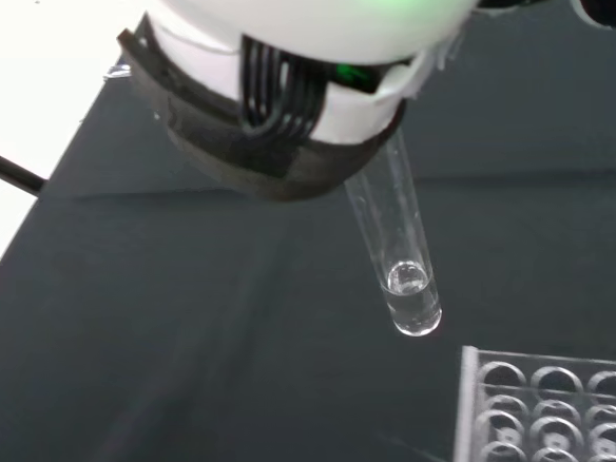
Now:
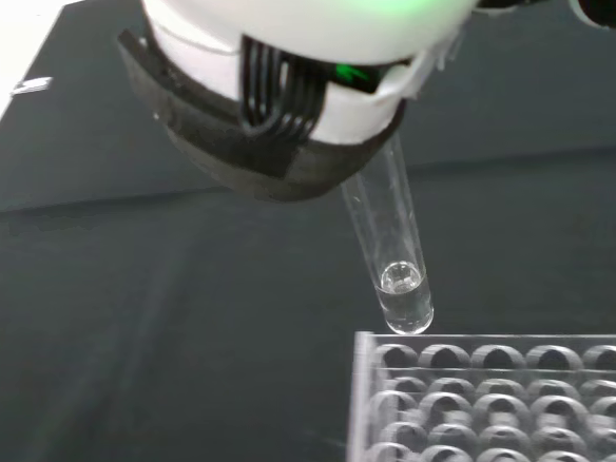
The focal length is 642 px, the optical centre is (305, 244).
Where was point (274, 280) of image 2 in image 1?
[363, 283]
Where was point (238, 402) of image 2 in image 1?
[324, 405]
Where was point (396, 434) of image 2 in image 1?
[492, 453]
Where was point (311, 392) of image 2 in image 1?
[400, 402]
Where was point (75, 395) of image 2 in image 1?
[160, 383]
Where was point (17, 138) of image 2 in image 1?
[107, 125]
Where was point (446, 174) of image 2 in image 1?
[548, 185]
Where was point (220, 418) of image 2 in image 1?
[306, 419]
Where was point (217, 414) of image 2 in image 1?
[303, 415]
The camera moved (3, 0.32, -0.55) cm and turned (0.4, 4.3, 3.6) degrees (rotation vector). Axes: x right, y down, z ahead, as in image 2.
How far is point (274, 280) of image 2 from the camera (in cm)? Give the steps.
Match in image 1: (363, 283)
Lens distortion: small
Corrected for the turn = (363, 283) rotated by (-0.4, -4.3, -3.6) degrees = (317, 285)
Parallax in x = 317 − 274 = 43 px
Pixels from centre = 317 − 305 = 12 px
Depth = (focal length × move right − pixels from centre × move ahead) / parallax = (642 × 3 − 12 × (-0.55)) / 43 = (1926 − (-6.6)) / 43 = 1932.6 / 43 = 44.9 cm
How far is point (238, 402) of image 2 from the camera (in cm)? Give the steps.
Match in image 1: (324, 405)
Lens distortion: small
Corrected for the turn = (324, 405) rotated by (-0.4, -4.3, -3.6) degrees = (286, 410)
Parallax in x = 286 − 238 = 48 px
Pixels from centre = 286 − 305 = -19 px
Depth = (focal length × move right − pixels from centre × move ahead) / parallax = (642 × 3 − (-19) × (-0.55)) / 48 = (1926 − 10.45) / 48 = 1915.55 / 48 = 39.9 cm
